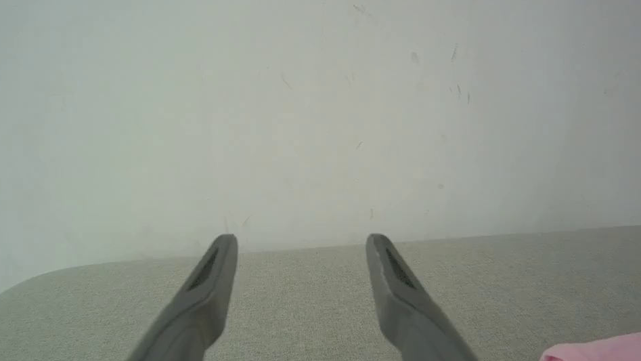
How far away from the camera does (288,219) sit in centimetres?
60.2

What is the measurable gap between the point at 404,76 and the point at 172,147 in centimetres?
38.7

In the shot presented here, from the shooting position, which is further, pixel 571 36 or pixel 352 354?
pixel 571 36

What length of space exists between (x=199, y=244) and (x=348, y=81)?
387mm

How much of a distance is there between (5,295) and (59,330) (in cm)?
18.6

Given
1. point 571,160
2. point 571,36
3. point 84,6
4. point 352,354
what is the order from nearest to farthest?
point 352,354, point 84,6, point 571,36, point 571,160

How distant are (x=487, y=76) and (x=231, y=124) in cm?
41.7

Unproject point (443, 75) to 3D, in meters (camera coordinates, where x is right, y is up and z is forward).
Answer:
(0.194, 0.165, 0.547)

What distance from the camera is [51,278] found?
442 millimetres

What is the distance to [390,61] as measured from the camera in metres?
0.533

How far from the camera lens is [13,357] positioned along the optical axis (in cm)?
27.8

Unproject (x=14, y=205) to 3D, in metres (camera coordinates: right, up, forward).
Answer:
(-0.530, -0.041, 0.544)

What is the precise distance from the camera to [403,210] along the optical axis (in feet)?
2.026

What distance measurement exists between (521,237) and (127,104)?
0.629 meters

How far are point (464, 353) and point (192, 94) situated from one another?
536 mm

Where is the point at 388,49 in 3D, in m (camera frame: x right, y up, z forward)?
(0.102, 0.198, 0.528)

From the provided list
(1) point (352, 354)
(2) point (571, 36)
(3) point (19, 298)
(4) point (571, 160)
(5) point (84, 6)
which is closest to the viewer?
(1) point (352, 354)

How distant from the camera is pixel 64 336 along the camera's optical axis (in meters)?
0.301

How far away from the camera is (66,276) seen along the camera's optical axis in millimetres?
438

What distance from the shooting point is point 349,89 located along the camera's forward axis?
54.0cm

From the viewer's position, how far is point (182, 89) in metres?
0.517

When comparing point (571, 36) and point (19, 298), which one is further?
point (571, 36)

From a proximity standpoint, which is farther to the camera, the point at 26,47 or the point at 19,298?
the point at 26,47
